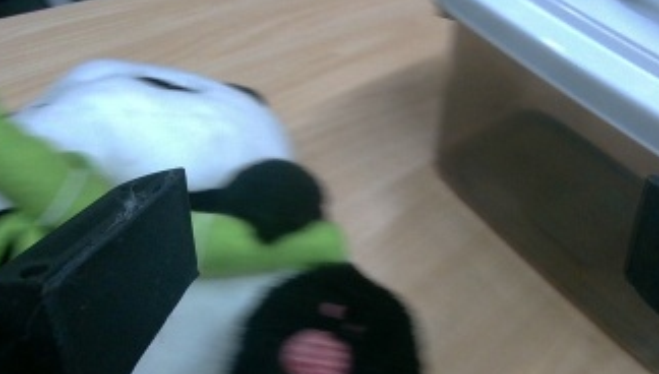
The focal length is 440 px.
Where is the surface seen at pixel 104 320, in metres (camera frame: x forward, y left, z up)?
(0.064, 0.031, -0.018)

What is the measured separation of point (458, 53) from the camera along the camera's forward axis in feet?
0.760

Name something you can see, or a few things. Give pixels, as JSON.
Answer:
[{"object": "panda", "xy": [190, 143]}]

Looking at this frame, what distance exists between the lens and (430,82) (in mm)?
355

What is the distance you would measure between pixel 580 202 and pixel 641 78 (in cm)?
7.0

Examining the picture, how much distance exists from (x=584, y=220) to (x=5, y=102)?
0.378 m

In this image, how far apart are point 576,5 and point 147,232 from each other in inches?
7.86

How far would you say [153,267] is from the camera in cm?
7.4

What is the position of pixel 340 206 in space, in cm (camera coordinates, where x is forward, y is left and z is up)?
(27.4, -0.8, -1.2)

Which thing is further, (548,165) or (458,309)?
(458,309)

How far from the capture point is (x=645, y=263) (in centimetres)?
7.5

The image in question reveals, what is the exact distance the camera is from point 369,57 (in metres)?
0.374

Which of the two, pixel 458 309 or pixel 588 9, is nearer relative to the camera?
pixel 588 9

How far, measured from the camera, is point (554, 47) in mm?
163

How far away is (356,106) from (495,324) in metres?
0.183

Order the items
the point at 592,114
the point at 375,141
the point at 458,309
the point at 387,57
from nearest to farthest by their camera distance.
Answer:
the point at 592,114 < the point at 458,309 < the point at 375,141 < the point at 387,57

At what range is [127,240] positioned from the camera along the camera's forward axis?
6.8 cm

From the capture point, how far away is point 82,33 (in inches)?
15.05
